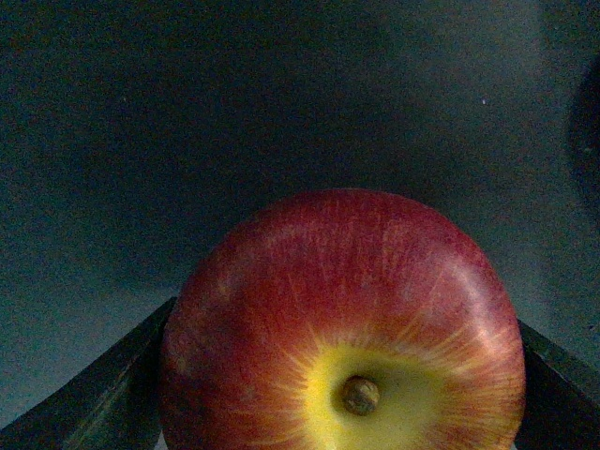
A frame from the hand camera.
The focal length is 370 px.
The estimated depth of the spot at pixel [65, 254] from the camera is 0.121 m.
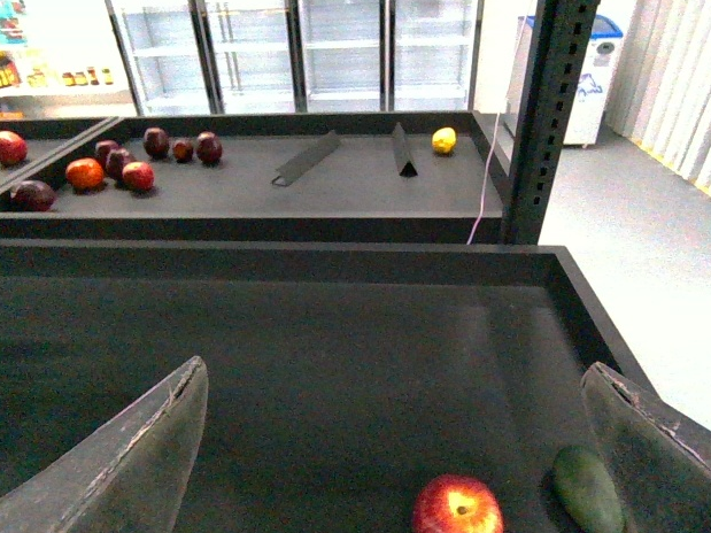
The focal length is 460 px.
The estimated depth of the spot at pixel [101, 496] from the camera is 0.064 m.
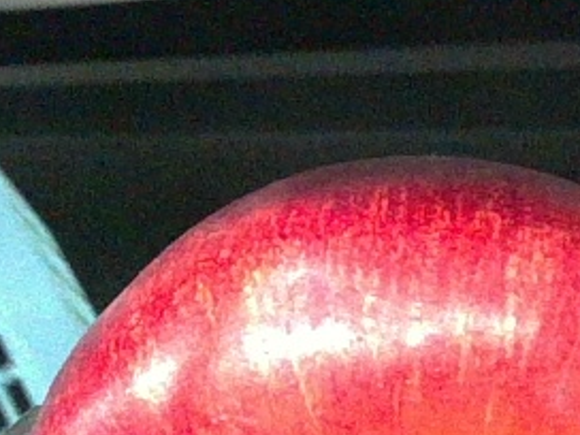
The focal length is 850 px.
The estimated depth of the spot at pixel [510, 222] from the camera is 0.065 m.
